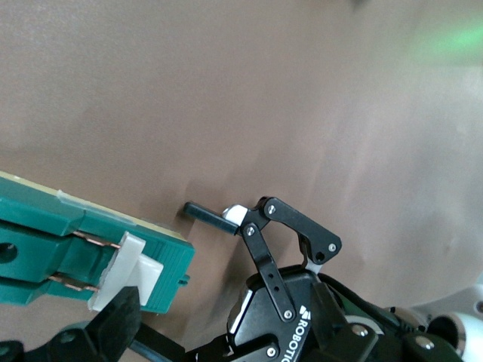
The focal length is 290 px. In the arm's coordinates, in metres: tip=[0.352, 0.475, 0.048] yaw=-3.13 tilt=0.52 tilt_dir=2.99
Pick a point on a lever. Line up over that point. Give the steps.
Lever: pixel (124, 275)
Going straight down, the gripper lands at: (190, 253)
Gap right in the image ≈ -0.050 m
Gap up in the image ≈ 0.017 m (measured in the arm's xy plane; from this camera angle, the point appears below the landing spot)
Image right, in the arm's axes = (cos(yaw), sin(yaw)) = (cos(-3.13), sin(-3.13)) = (-1.000, -0.012)
Image up, in the arm's axes = (-sin(yaw), cos(yaw)) = (0.012, -1.000)
Move = gap right * image right + gap up * image up = -0.050 * (-1.000, -0.012) + 0.017 * (0.012, -1.000) = (0.050, -0.016) m
Goal = tip + move = (0.352, 0.475) + (0.050, -0.016) = (0.402, 0.459) m
Distance to move = sqrt(0.050^2 + (-0.016)^2) = 0.052 m
Lined up already (within 0.02 m)? 0.052 >= 0.02, so no
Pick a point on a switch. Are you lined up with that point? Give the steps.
Switch: pixel (76, 245)
Going straight down, the gripper lands at: (190, 253)
Gap right in the image ≈ -0.070 m
Gap up in the image ≈ 0.036 m
Image right, in the arm's axes = (cos(yaw), sin(yaw)) = (cos(-3.13), sin(-3.13)) = (-1.000, -0.012)
Image up, in the arm's axes = (-sin(yaw), cos(yaw)) = (0.012, -1.000)
Move = gap right * image right + gap up * image up = -0.070 * (-1.000, -0.012) + 0.036 * (0.012, -1.000) = (0.070, -0.035) m
Goal = tip + move = (0.352, 0.475) + (0.070, -0.035) = (0.422, 0.440) m
Distance to move = sqrt(0.070^2 + (-0.035)^2) = 0.078 m
Lined up (within 0.02 m)? 0.078 >= 0.02, so no
